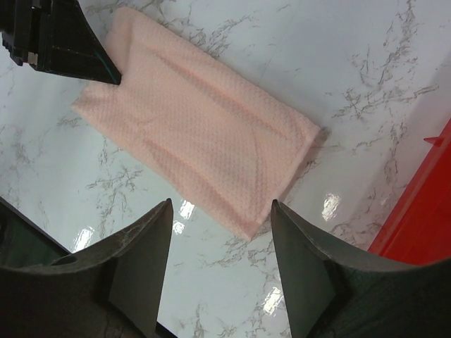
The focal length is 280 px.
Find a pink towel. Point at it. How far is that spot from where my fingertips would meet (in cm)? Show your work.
Where the fingertips would meet: at (220, 208), depth ~ 14.9 cm
Pink towel: at (230, 147), depth ~ 27.5 cm
Forward = object depth - fingertip depth = 27.5 - 14.9 = 12.6 cm
Right of the fingertips ~ 0.8 cm
Down from the fingertips ~ -4.3 cm
Distance = sqrt(forward**2 + right**2 + down**2) = sqrt(12.6**2 + 0.8**2 + (-4.3)**2) = 13.3 cm
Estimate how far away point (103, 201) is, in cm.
34.1
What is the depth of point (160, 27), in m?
0.297
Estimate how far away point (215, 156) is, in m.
0.279
